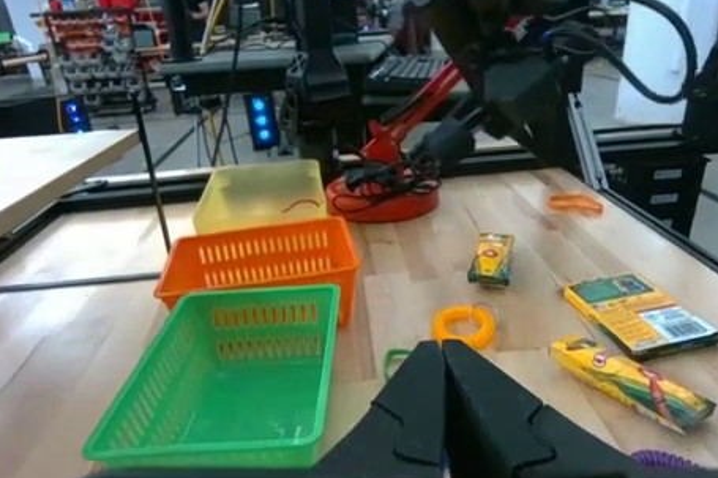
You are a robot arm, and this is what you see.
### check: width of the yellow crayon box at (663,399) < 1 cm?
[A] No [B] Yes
A

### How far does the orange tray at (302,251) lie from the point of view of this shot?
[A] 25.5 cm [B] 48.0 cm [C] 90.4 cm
B

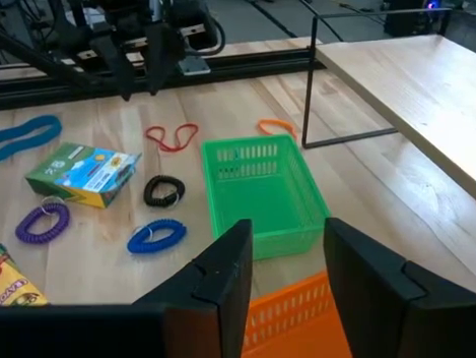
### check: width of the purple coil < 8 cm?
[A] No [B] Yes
B

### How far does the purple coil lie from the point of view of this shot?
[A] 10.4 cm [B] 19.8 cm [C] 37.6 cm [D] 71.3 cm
C

